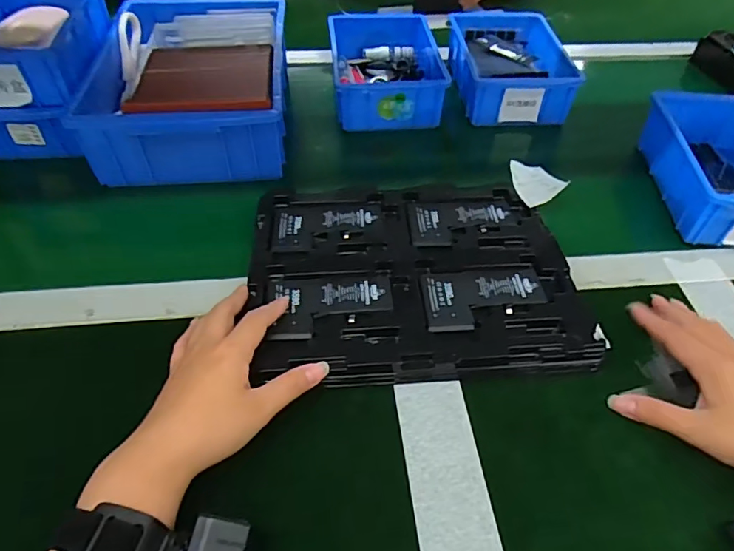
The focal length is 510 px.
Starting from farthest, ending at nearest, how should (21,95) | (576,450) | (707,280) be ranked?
(21,95)
(707,280)
(576,450)

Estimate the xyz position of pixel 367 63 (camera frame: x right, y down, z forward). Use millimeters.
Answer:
(0, -298, 718)

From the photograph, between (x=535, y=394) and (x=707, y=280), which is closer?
(x=535, y=394)

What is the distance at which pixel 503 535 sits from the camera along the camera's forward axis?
31.4 cm

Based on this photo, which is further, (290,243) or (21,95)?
(21,95)

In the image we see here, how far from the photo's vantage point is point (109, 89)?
602mm

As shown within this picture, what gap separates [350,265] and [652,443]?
266mm

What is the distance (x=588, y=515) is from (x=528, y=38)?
2.089ft

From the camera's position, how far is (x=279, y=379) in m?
0.35

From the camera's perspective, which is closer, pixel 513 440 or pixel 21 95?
pixel 513 440

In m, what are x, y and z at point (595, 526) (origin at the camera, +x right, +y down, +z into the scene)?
(0.145, 0.160, 0.317)

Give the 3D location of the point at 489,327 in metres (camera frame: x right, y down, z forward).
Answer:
(0.096, 0.041, 0.395)

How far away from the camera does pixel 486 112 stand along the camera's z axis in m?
0.62

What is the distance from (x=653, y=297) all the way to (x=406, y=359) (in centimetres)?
23.1

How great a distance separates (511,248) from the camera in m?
0.46

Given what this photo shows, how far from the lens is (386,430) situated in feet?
1.17

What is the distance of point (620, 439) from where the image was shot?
0.35 metres

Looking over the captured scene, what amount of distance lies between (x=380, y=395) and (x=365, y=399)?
1.1 cm

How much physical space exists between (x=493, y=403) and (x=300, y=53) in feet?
2.01

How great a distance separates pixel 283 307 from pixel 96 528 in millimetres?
189

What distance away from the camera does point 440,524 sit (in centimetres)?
31.7

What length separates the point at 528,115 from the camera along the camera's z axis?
2.038 feet

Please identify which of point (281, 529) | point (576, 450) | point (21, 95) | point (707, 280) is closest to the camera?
point (281, 529)
